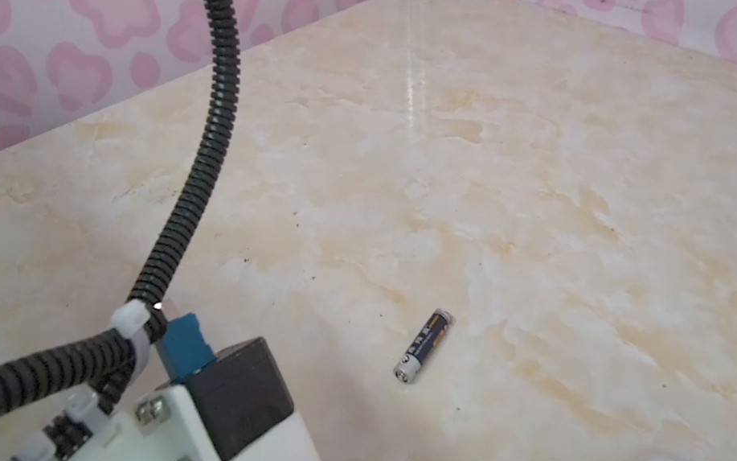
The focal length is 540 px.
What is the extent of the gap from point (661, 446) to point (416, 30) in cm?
43.6

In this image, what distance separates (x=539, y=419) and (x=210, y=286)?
0.194 meters

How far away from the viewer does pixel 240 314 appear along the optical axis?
30.2cm

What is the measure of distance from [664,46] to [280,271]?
0.400 m

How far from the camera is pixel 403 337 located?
28.3cm

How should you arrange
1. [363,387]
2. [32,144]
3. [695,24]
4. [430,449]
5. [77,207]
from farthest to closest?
1. [695,24]
2. [32,144]
3. [77,207]
4. [363,387]
5. [430,449]

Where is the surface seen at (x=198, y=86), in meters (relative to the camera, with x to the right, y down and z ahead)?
(-0.163, -0.127, 0.511)

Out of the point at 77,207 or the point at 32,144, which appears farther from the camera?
the point at 32,144

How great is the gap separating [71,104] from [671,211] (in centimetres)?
55.2

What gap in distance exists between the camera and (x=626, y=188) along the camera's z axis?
35.6cm

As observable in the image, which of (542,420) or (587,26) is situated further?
(587,26)

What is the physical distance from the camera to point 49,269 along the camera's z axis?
339 millimetres

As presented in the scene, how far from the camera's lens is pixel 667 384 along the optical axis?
0.830 feet

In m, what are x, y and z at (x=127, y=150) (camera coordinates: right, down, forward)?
(-0.199, -0.060, 0.438)

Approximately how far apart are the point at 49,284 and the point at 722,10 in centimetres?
57.5

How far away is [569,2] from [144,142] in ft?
1.514

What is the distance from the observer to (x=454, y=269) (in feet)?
1.034

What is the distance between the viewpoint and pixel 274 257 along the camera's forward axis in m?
0.333

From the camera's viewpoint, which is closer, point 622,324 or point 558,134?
point 622,324

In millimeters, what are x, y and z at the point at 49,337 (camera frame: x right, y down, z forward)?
(-182, 57, 299)

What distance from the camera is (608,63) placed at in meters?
0.479

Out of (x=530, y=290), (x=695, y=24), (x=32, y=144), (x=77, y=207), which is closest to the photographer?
(x=530, y=290)

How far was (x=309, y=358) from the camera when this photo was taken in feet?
0.908
